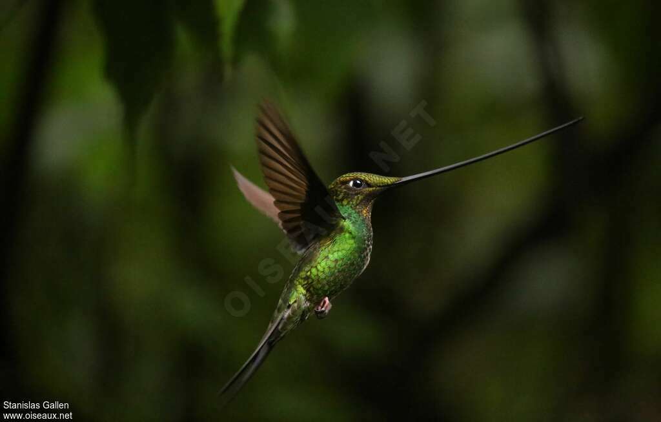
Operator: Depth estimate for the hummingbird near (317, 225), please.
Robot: 527mm.
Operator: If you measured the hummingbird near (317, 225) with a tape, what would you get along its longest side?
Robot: 213mm.
